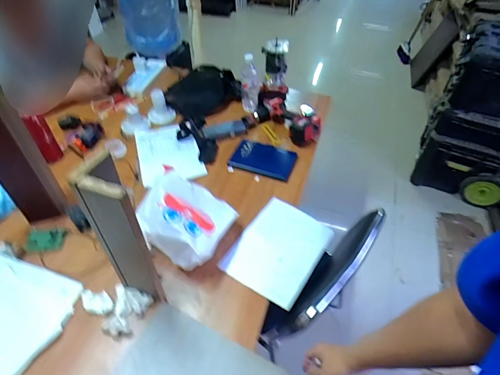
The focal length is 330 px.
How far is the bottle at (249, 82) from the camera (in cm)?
130.4
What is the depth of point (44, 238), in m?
0.896
